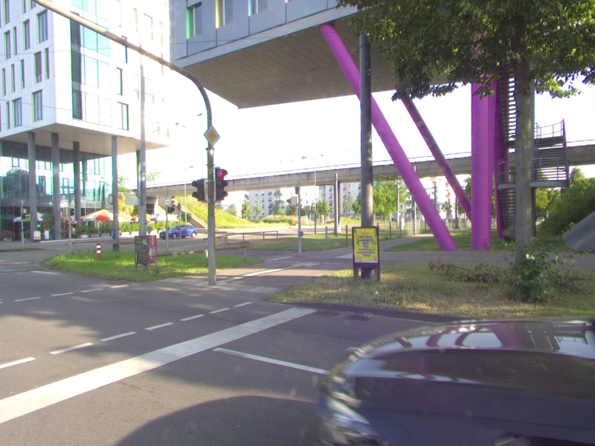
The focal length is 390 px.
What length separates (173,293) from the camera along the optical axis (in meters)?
9.25

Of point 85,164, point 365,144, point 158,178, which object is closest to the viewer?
point 365,144

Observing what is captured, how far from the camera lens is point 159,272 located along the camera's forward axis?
12.2 metres

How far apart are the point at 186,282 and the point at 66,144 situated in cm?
4424

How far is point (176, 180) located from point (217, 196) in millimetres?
62397

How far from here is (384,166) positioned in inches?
1648

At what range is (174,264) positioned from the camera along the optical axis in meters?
14.5

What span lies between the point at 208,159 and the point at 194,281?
3259mm

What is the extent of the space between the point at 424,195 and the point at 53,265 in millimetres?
16273

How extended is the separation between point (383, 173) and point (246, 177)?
62.1ft

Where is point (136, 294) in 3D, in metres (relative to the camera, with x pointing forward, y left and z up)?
(9.16, 3.78, -1.61)

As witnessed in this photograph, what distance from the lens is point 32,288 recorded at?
9.65 metres

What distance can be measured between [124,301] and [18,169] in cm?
4618

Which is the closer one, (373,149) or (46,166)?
(373,149)

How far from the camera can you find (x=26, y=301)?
317 inches

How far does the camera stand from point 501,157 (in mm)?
25873

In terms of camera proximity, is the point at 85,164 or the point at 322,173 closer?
the point at 322,173

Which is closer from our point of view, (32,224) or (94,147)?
(32,224)

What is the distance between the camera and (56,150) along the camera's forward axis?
40032 millimetres

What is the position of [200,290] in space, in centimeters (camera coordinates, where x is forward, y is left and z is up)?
(967, 241, -160)

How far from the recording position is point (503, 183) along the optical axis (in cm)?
2371

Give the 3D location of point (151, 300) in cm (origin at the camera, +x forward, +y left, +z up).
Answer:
(830, 310, -160)

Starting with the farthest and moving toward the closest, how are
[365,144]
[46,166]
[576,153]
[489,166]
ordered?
1. [46,166]
2. [576,153]
3. [489,166]
4. [365,144]
